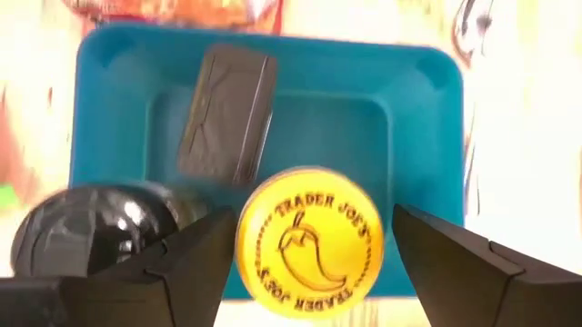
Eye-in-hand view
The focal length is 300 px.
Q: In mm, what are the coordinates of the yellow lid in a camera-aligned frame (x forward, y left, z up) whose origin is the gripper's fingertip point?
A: (-18, 5, -3)
